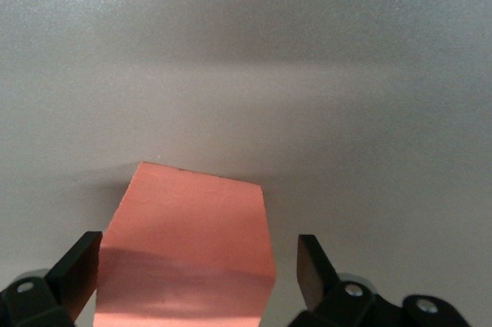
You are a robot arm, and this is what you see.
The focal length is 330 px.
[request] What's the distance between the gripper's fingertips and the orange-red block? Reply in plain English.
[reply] 5.3cm, roughly.
